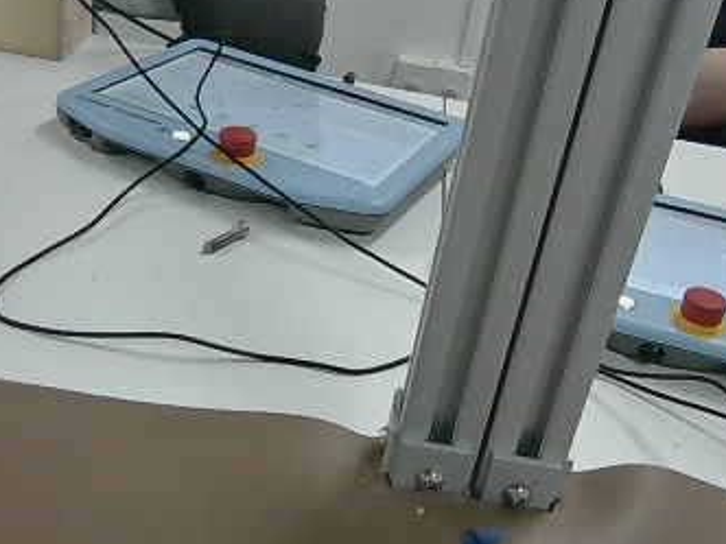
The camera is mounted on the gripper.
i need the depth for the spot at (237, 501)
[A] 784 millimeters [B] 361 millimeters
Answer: [B]
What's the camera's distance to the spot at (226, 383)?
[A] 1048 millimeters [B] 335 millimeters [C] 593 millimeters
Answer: [C]
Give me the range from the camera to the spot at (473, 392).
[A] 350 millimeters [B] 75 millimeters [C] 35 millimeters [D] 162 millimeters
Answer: [A]
